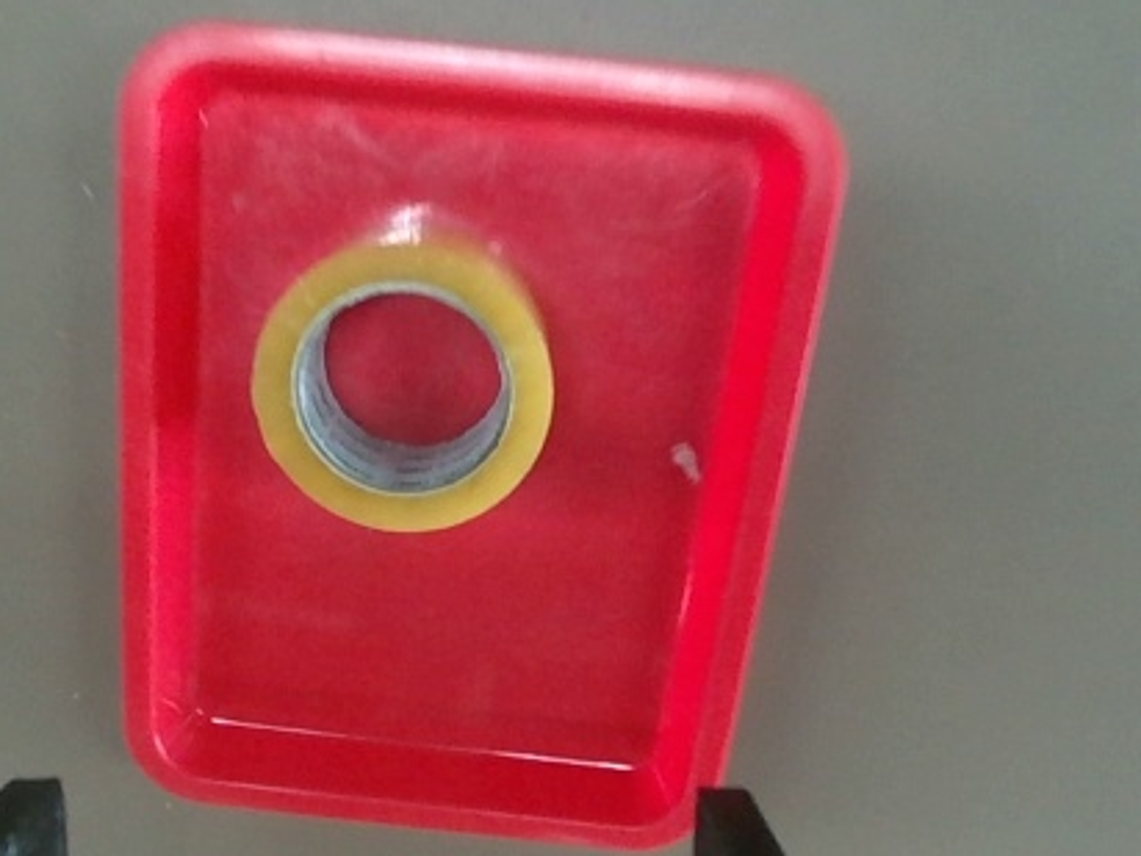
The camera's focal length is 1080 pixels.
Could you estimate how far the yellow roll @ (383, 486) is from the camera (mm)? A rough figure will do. About 414 millimetres
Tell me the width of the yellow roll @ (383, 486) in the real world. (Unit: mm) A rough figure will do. About 111 millimetres
